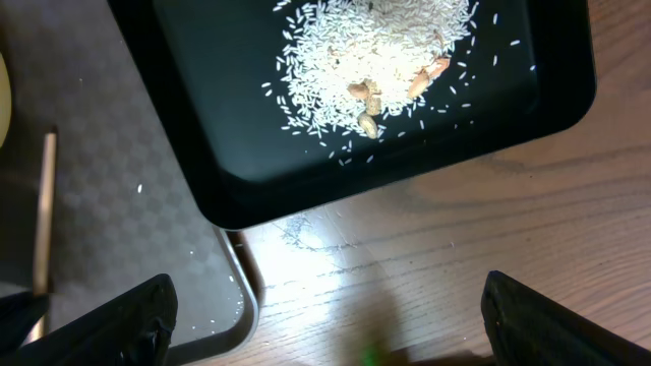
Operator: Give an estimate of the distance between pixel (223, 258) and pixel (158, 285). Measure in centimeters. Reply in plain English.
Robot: From pixel (223, 258) to pixel (158, 285) it is 20 cm.
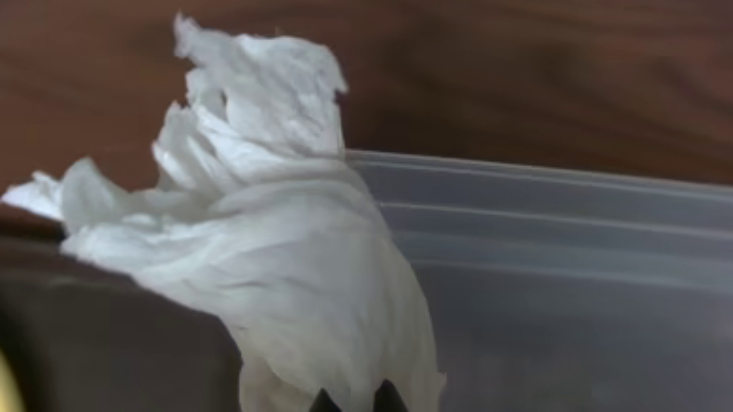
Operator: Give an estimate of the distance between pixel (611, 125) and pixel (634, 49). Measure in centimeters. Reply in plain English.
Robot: From pixel (611, 125) to pixel (634, 49) it is 6 cm.
